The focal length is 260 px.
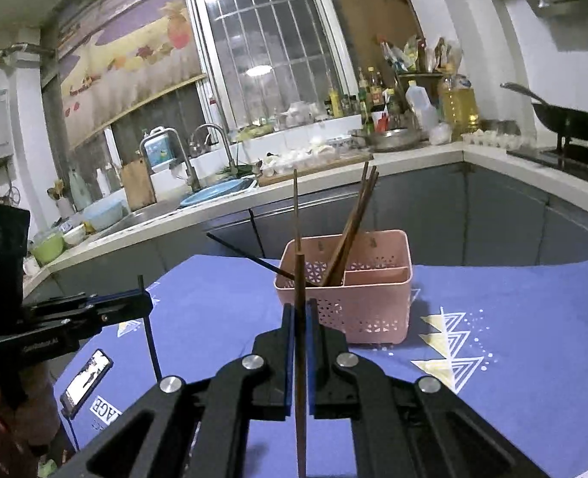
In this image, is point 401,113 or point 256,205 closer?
point 256,205

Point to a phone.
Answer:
(87, 376)

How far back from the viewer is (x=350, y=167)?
0.789 metres

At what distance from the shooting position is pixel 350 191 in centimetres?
78.5

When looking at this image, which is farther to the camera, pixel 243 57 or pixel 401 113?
pixel 243 57

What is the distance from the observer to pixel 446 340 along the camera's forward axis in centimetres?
28.0

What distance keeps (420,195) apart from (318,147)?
1.294 feet

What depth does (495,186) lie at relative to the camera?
61.0 centimetres

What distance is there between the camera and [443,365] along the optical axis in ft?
0.817

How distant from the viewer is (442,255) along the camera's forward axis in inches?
34.79

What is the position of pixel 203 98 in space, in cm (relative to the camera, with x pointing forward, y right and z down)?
(119.1, -48.0, -73.8)

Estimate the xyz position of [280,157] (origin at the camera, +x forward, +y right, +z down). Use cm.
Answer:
(92.2, -5.0, -29.5)

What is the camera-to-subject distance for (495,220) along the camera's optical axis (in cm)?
64.7

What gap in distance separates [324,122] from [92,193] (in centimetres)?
148.4

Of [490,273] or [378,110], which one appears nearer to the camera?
[490,273]

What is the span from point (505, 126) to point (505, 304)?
926mm

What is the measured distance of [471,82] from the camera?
2.695 feet

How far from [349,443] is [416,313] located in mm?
209
